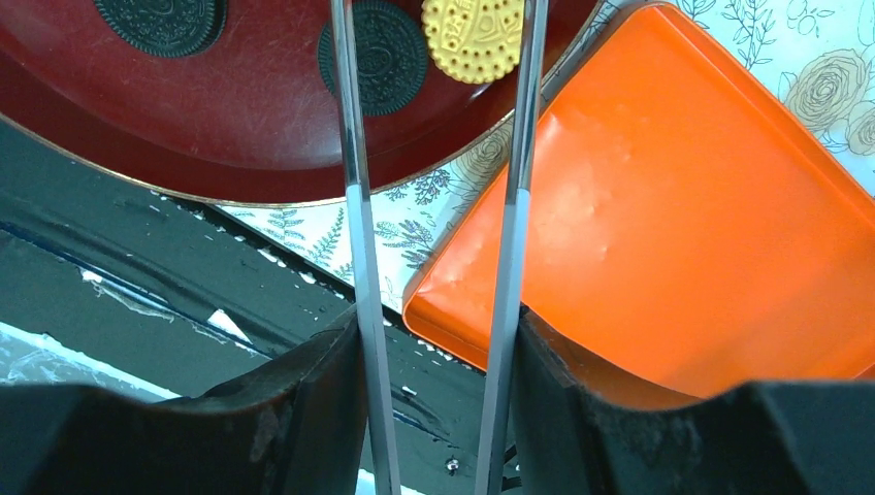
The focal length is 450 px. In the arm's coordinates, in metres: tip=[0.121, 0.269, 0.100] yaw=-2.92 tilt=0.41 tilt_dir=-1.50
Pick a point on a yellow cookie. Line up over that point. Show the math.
Yellow cookie: pixel (473, 39)
Where the gripper would land: (428, 205)
Gap right in the picture ≈ 0.020 m
Gap up in the picture ≈ 0.080 m
Picture right, in the arm's axes = (cos(yaw), sin(yaw)) = (cos(-2.92), sin(-2.92)) = (-0.976, -0.220)
Picture up, in the arm's axes = (-sin(yaw), cos(yaw)) = (0.220, -0.976)
Move = gap right × picture right + gap up × picture up = 0.020 × (-0.976, -0.220) + 0.080 × (0.220, -0.976) = (-0.002, -0.082) m
New position = tip + move = (0.121, 0.269) + (-0.002, -0.082) = (0.119, 0.187) m
Distance to move = √((-0.002)² + (-0.082)²) = 0.082 m
Lined up before moving (within 0.02 m)? 0.082 ≥ 0.02, so no
